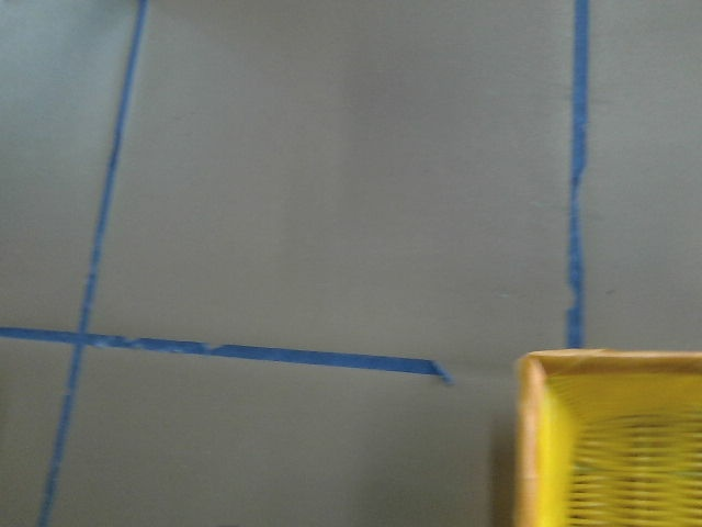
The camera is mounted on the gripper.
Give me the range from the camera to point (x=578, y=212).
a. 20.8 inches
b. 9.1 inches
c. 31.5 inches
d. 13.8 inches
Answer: d.
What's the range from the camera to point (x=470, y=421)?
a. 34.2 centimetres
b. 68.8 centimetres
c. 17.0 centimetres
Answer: a.
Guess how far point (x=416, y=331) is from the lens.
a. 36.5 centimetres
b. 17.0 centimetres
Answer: a.
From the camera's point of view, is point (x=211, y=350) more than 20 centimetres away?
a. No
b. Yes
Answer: b.
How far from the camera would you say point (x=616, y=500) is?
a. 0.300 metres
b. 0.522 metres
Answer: a.
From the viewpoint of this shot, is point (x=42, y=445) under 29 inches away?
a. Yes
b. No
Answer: a.
